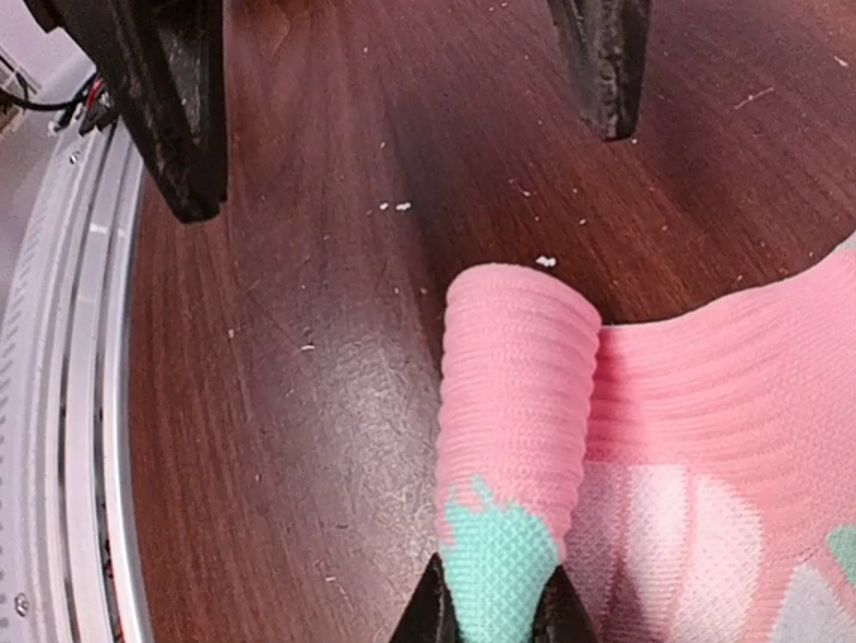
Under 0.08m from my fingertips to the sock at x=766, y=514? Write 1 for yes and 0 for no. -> 1
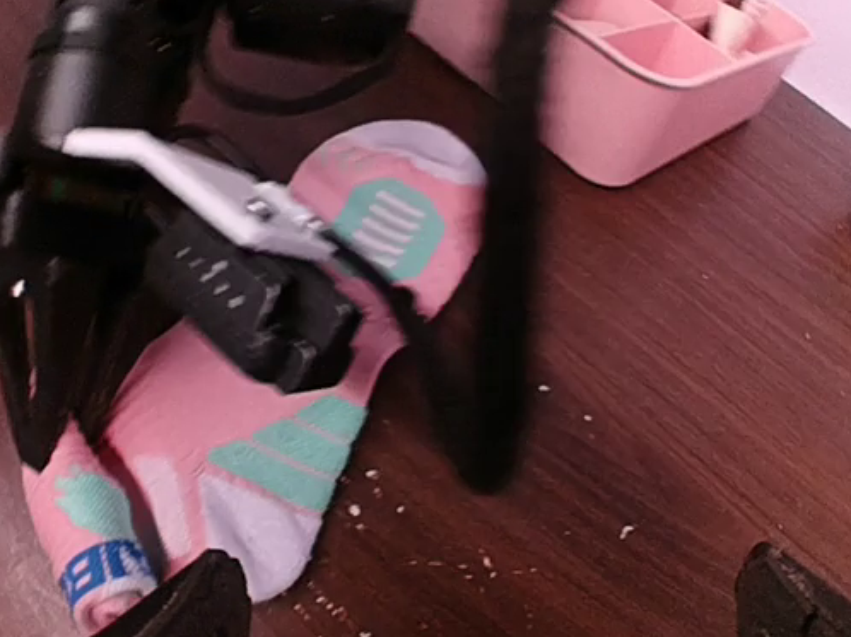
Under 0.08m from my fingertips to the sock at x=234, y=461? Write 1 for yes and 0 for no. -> 0
